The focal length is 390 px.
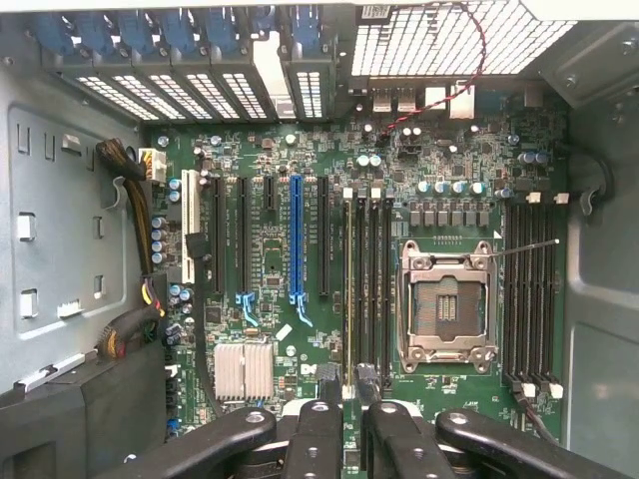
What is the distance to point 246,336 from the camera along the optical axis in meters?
0.310

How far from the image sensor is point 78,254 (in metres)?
0.232

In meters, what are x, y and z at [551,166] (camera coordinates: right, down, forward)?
(0.179, -0.060, 0.299)

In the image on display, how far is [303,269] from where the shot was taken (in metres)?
0.304

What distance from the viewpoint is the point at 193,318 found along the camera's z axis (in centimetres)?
31.1

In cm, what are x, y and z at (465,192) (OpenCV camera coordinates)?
(11.3, -4.0, 30.0)

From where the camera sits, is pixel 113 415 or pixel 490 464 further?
pixel 113 415

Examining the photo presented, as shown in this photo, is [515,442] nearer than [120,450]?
Yes

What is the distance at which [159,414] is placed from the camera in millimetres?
280

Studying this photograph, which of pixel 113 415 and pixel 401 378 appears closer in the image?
pixel 113 415

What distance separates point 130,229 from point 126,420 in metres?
0.133

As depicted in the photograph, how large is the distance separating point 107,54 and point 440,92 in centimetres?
20.6

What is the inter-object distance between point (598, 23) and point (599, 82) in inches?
1.49

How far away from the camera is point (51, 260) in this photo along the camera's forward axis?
0.208m

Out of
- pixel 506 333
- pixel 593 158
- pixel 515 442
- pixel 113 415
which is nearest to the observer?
pixel 515 442

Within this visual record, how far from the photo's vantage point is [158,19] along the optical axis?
179 millimetres

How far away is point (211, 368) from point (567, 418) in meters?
0.280

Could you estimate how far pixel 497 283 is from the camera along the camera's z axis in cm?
30.2

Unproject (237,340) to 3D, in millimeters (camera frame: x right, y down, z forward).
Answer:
(-64, 76, 310)

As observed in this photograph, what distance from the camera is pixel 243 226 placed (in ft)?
0.978

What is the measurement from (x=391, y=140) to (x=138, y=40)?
7.23 inches

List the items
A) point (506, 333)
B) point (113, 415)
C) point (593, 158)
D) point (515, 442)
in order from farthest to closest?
point (506, 333) > point (593, 158) > point (113, 415) > point (515, 442)

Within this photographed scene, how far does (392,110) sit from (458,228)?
4.05 inches
